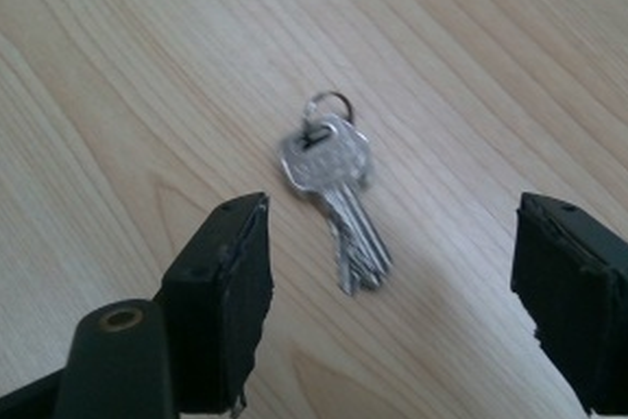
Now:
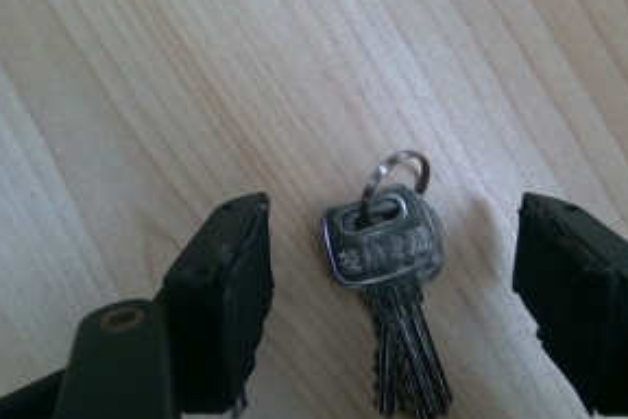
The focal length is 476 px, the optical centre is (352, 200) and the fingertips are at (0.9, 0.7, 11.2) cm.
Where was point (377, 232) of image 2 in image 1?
[318, 149]
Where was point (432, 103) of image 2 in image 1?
[347, 65]
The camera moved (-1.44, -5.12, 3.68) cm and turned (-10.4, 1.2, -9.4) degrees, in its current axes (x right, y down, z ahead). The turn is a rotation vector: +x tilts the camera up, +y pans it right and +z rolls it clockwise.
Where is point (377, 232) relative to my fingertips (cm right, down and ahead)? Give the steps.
Match in image 1: (318, 149)
Lens distortion: small
Without the rotation = (318, 149) rotated by (10.4, -1.2, 9.4) degrees = (323, 53)
Shift in y = 53 - 232 = -179 px
Pixels from centre = 53 - 200 = -147 px
Depth = (focal length × move down - pixels from centre × move ahead) / shift = (476 × (-5.12) - (-147) × 3.68) / (-179) = (-2437.12 - (-540.96)) / (-179) = -1896.16 / (-179) = 10.6 cm
Right of the camera = (x - centre x) × depth / focal length = (377 - 352) × 10.6 / 476 = 0.6 cm
Down from the camera = (y - centre y) × depth / focal length = (232 - 200) × 10.6 / 476 = 0.7 cm
Offset = (right, down, depth) - fingertips = (0.6, 0.7, 10.6) - (0.9, 0.7, 11.2) = (-0.3, 0.0, -0.6) cm
Would closing now pinch that exact spot? yes
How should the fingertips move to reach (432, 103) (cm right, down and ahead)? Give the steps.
Match in image 1: (347, 65)
Lens distortion: small
Without the rotation = (347, 65) rotated by (10.4, -1.2, 9.4) degrees = (367, -34)
Shift in y = -34 - 103 = -137 px
Pixels from centre = -34 - 200 = -234 px
Depth = (focal length × move down - pixels from centre × move ahead) / shift = (476 × (-5.12) - (-234) × 3.68) / (-137) = (-2437.12 - (-861.12)) / (-137) = -1576 / (-137) = 11.5 cm
Right of the camera = (x - centre x) × depth / focal length = (432 - 352) × 11.5 / 476 = 1.9 cm
Down from the camera = (y - centre y) × depth / focal length = (103 - 200) × 11.5 / 476 = -2.3 cm
Offset = (right, down, depth) - fingertips = (1.9, -2.3, 11.5) - (0.9, 0.7, 11.2) = (1.0, -3.0, 0.3) cm
Would closing now pinch that exact spot? no
